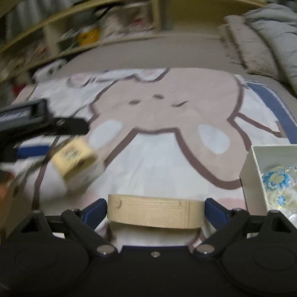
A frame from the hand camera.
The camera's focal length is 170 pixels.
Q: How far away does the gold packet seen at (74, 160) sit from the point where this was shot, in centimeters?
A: The camera is 19.6 centimetres from the gold packet seen at (74, 160).
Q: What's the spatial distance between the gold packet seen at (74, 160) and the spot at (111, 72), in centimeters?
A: 33.1 centimetres or so.
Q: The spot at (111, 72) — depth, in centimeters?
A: About 43.7 centimetres from the camera.
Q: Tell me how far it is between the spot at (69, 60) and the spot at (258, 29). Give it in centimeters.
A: Estimated: 103.6 centimetres.
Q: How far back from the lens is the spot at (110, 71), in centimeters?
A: 44.2 centimetres.
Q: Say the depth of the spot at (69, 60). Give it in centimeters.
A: Roughly 90.3 centimetres.
